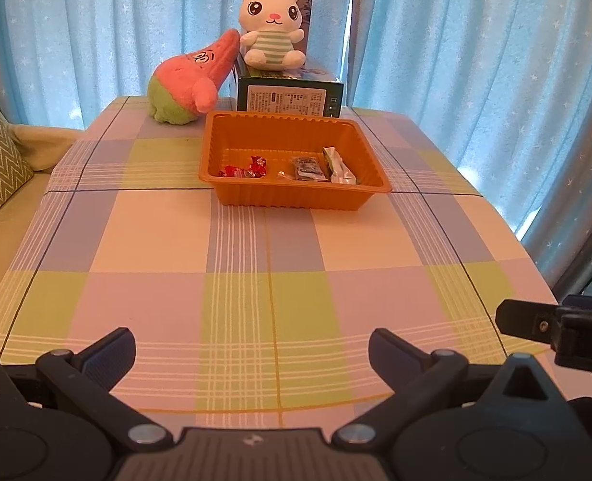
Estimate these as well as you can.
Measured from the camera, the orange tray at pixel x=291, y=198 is 50.8cm away.
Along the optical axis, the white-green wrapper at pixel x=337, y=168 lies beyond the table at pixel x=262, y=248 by 12.4cm.
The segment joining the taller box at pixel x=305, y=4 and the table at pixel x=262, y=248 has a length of 53.1cm.
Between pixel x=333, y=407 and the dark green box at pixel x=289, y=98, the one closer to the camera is pixel x=333, y=407.
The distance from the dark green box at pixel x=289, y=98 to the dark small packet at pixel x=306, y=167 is 17.8cm.
